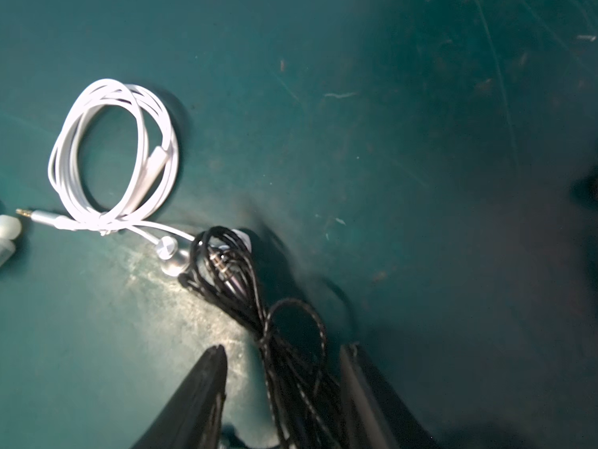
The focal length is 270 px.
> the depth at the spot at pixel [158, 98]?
5.1in.
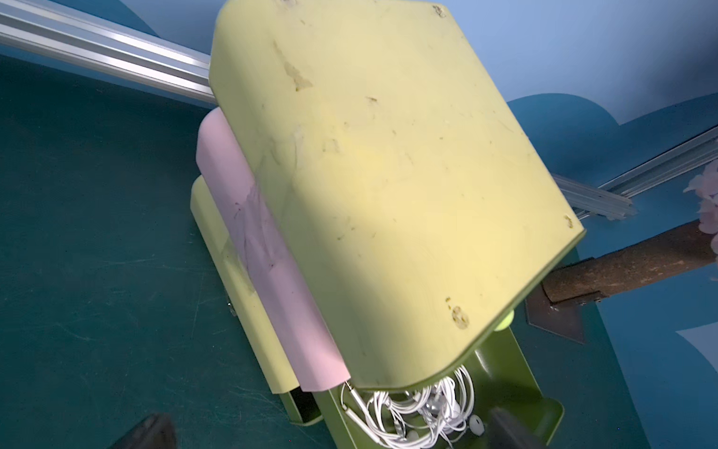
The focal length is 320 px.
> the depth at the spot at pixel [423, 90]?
7.5in.
